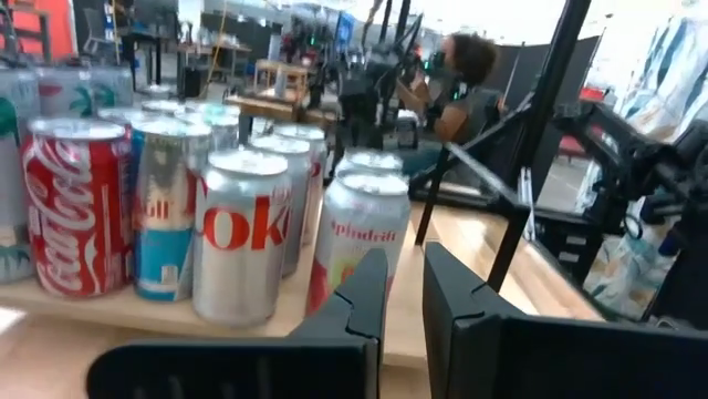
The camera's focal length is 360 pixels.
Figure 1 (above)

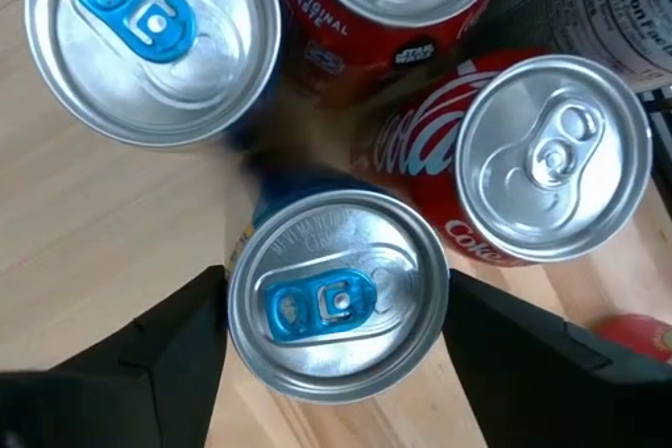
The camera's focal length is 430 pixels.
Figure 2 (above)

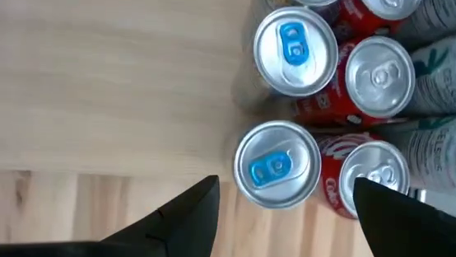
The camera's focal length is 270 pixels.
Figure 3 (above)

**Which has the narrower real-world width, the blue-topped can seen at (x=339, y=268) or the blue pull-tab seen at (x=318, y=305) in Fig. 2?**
The blue pull-tab

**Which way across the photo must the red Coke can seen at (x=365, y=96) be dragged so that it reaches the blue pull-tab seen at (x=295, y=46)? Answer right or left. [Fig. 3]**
Left

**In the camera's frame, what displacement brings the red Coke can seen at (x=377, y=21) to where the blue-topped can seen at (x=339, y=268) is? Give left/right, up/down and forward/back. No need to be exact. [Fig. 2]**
0 inches to the left, 2 inches down, 0 inches back

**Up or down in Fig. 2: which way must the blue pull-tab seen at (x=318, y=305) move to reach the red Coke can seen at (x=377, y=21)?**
Up

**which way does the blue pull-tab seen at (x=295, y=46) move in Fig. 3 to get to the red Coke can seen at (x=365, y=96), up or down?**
Down

